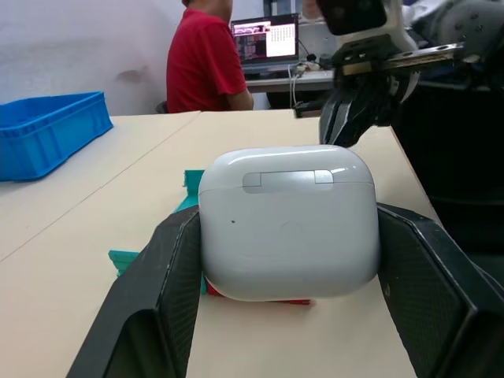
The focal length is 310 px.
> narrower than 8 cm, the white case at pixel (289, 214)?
yes
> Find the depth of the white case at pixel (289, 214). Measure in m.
0.086 m
